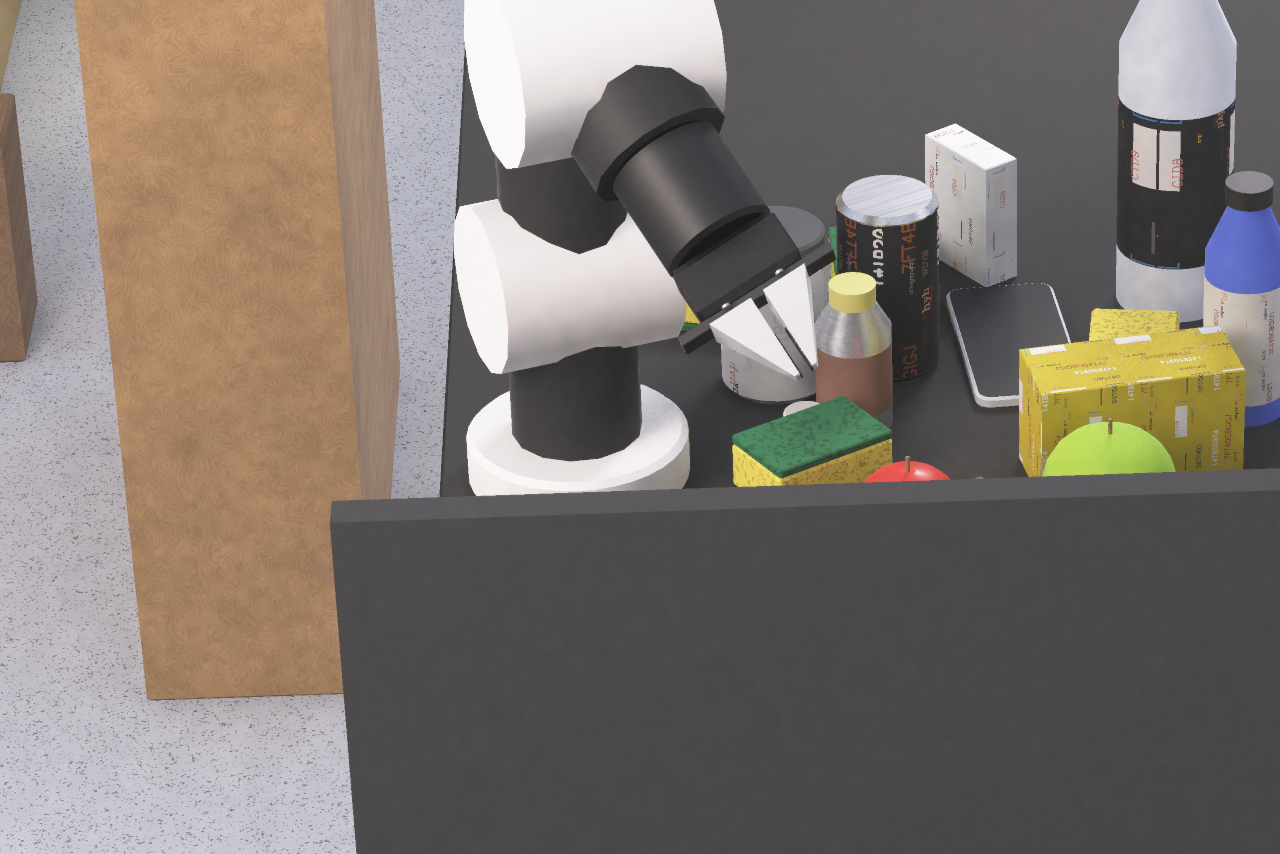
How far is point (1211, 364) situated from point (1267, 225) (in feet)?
0.33

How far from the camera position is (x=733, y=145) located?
3.54 meters

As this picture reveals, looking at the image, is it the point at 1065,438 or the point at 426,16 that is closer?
the point at 1065,438

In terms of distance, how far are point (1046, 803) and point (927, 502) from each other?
18.5 cm

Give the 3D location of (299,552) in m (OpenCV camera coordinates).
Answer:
(-0.308, 0.113, 4.502)

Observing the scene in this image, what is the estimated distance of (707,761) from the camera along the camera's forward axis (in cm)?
243.7

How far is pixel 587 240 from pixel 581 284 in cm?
2.7

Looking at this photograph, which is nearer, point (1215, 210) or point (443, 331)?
point (1215, 210)

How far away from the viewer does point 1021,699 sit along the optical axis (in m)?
2.42

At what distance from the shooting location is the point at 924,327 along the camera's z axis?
126.86 inches

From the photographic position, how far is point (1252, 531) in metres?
2.37

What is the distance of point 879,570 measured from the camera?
238.1 centimetres

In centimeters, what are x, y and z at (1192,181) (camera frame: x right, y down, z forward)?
(35.9, -16.0, 324.0)

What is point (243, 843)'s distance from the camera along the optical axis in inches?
172.64

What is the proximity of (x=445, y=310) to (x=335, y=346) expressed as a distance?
814 millimetres

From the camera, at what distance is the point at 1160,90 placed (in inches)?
126.31

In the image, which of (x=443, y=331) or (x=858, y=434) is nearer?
(x=858, y=434)

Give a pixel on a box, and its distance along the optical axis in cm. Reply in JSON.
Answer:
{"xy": [1140, 392], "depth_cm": 307.2}
